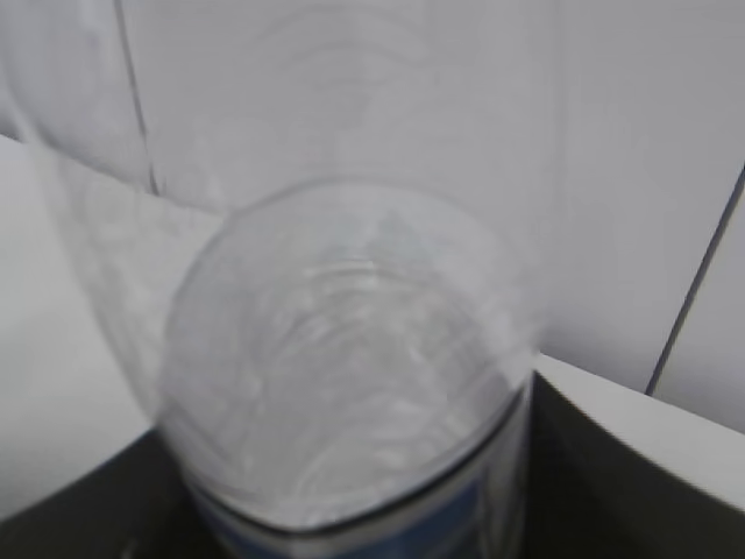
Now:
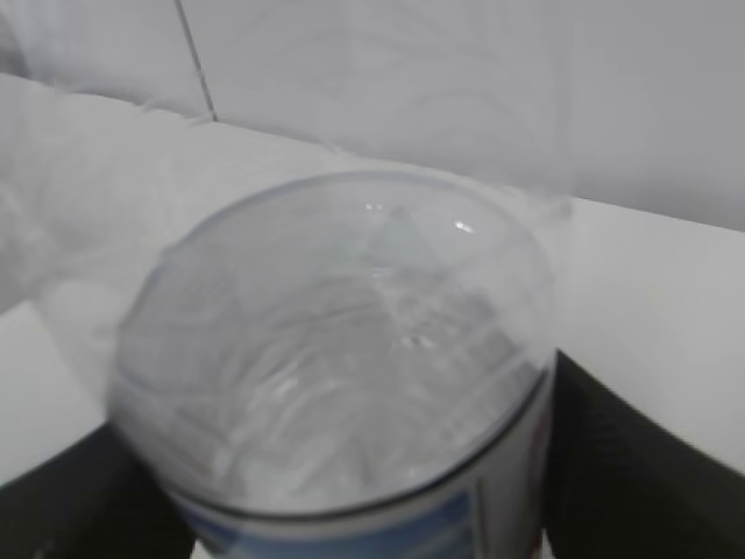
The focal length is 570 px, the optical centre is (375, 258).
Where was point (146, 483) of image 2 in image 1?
on the gripper
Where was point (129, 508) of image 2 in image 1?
on the gripper
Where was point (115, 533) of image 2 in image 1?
on the gripper
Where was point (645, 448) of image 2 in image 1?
on the gripper
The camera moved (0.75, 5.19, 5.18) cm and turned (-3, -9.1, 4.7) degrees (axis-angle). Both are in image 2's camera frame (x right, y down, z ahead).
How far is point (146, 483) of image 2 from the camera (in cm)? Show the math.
Same point in image 1: it moves with the camera, so can't triangulate
Estimated depth ≈ 8.0 cm
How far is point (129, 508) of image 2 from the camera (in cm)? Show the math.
Same point in image 1: it moves with the camera, so can't triangulate
Estimated depth ≈ 7.5 cm
